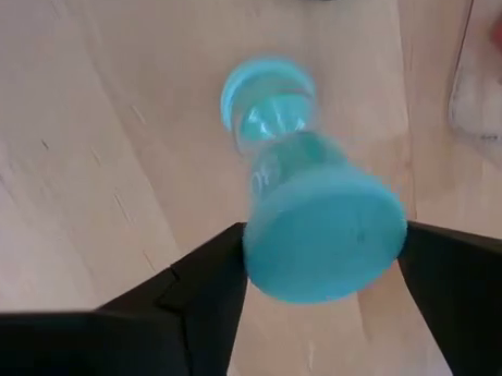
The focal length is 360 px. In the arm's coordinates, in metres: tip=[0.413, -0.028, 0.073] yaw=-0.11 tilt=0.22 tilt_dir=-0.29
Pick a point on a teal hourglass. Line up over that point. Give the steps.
Teal hourglass: at (301, 196)
Where the gripper would land: (328, 240)
Offset right in the image ≈ -0.011 m
Offset up in the image ≈ 0.022 m
Image right, in the arm's axes = (cos(yaw), sin(yaw)) = (cos(-0.11), sin(-0.11)) = (0.994, -0.110)
Image up, in the arm's axes = (-sin(yaw), cos(yaw)) = (0.110, 0.994)
Move = offset right × image right + offset up × image up = -0.011 × (0.994, -0.110) + 0.022 × (0.110, 0.994) = (-0.009, 0.023) m
Goal = tip + move = (0.413, -0.028) + (-0.009, 0.023) = (0.404, -0.005) m
Distance to move = √((-0.009)² + 0.023²) = 0.025 m
Lined up before moving (within 0.02 m)? 0.025 ≥ 0.02, so no
